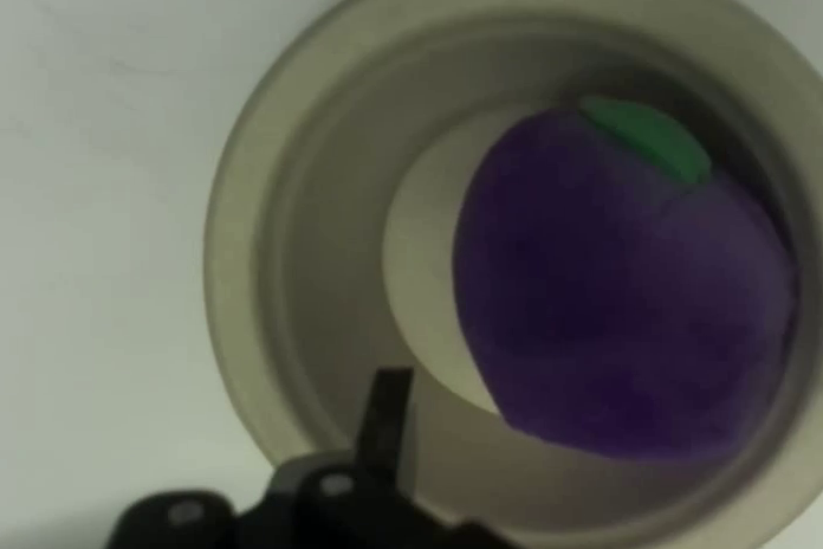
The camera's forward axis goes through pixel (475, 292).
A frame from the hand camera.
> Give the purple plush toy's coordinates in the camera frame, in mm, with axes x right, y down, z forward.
(29, 2, 170)
